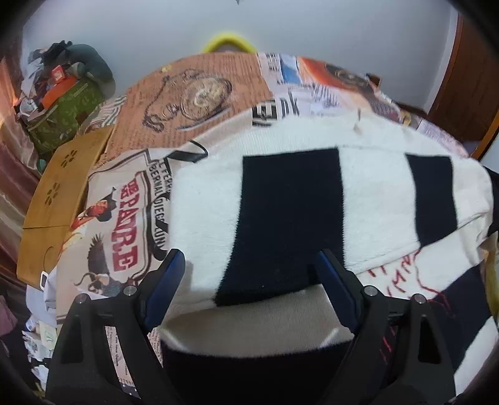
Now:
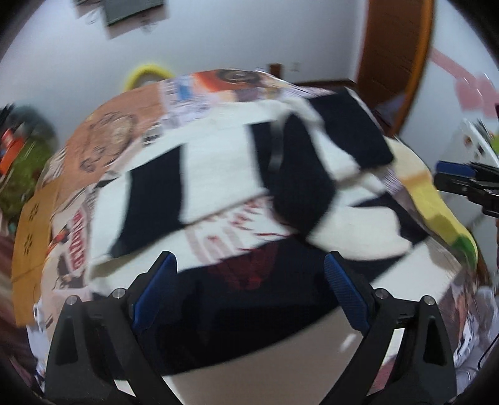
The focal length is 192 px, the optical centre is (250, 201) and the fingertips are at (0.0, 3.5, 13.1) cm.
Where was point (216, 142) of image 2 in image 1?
[376, 164]
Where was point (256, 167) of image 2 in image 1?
[415, 215]
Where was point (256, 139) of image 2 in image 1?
[415, 178]
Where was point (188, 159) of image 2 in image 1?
[345, 176]
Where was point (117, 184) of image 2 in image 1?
[218, 170]
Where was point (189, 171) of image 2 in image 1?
[347, 195]
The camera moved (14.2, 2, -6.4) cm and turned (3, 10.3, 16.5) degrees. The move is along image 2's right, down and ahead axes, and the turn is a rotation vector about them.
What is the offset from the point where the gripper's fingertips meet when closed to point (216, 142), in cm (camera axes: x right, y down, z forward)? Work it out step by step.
Same point in image 1: (376, 164)
Lens distortion: too large to triangulate
Estimated depth: about 26.9 cm
Right of the camera: about -5.0 cm
Down from the camera: about -8.6 cm
Offset = (right, down, depth) - fingertips = (-5.0, -8.6, 26.9) - (0.0, 3.5, 13.1) = (-5.0, -12.1, 13.8) cm
Is that point where the fingertips would close? no
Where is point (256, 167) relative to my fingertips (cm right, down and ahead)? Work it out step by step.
Same point in image 1: (415, 215)
Lens distortion: too large to triangulate
Estimated depth: about 24.6 cm
Right of the camera = (x - centre x) * depth / focal length = (256 - 250) * 24.6 / 192 = 0.8 cm
Down from the camera = (y - centre y) * depth / focal length = (167 - 201) * 24.6 / 192 = -4.4 cm
Offset = (right, down, depth) - fingertips = (0.8, -4.4, 24.6) - (0.0, 3.5, 13.1) = (0.8, -7.9, 11.5) cm
Is that point where the fingertips would close? no
